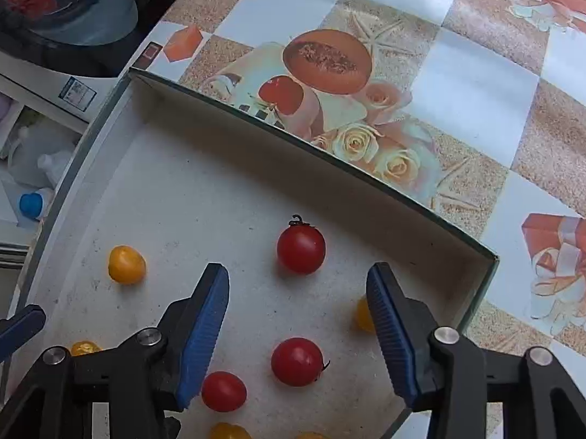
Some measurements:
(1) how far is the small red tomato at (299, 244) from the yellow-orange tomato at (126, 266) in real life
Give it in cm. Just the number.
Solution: 9.4
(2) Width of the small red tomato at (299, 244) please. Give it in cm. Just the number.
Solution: 2.2
